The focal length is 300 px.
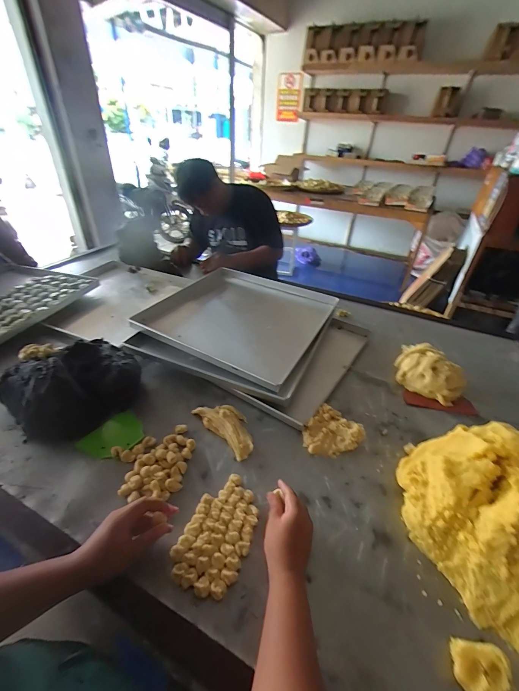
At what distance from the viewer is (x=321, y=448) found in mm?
645

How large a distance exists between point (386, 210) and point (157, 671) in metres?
2.721

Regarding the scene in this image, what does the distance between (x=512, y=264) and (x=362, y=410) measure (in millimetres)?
1709

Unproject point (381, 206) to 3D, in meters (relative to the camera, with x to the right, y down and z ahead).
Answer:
(0.951, -1.087, 2.339)

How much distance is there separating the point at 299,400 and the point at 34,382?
22.47 inches

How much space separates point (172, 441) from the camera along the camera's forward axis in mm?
629

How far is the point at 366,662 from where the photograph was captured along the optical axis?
1.276 feet

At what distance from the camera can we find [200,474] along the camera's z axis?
597mm

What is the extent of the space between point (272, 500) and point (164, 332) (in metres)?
0.549

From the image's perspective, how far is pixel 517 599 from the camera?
41.4 centimetres

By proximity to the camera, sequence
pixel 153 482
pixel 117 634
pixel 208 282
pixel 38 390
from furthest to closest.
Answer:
pixel 208 282 → pixel 38 390 → pixel 153 482 → pixel 117 634

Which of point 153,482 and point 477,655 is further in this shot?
point 153,482

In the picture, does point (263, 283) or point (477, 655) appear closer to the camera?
point (477, 655)

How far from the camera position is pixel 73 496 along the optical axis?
0.543m

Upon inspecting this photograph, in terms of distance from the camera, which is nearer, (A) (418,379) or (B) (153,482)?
(B) (153,482)

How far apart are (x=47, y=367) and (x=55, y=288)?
55.3cm

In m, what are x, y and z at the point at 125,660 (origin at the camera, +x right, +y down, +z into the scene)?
(-0.185, 0.436, 0.415)

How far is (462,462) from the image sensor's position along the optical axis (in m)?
0.512

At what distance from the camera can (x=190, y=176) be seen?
1286mm

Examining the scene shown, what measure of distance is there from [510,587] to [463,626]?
0.086m

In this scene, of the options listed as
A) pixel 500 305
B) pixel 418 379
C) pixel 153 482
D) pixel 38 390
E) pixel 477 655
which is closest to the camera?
pixel 477 655

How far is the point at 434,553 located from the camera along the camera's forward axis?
1.603ft

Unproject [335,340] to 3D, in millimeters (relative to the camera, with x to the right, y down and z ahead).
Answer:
(239, -17, 941)
